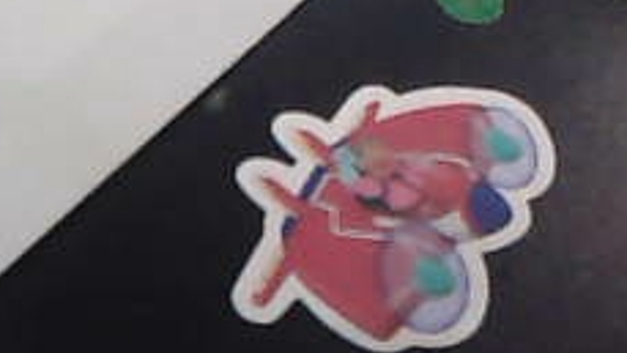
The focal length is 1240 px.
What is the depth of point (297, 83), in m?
0.170
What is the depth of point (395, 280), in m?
0.152
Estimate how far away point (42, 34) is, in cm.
19.6
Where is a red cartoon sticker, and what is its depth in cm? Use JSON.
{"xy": [390, 203], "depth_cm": 15.9}
